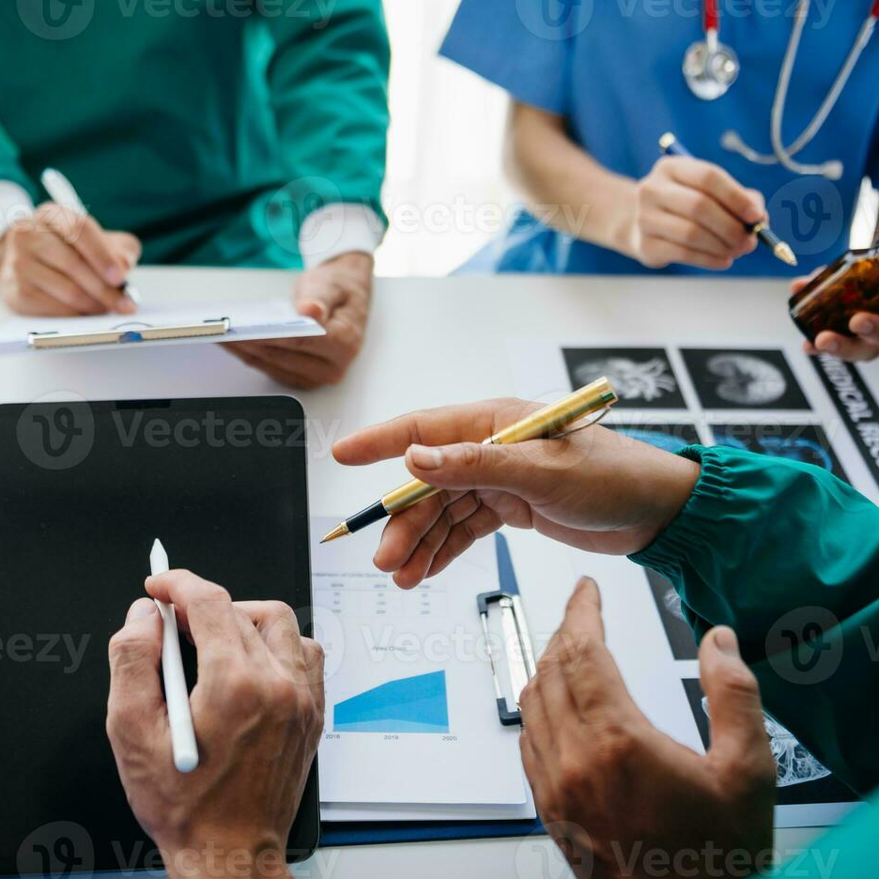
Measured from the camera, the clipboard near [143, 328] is 70.6 cm away.
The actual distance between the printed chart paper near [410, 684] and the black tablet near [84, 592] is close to 18.6 cm.
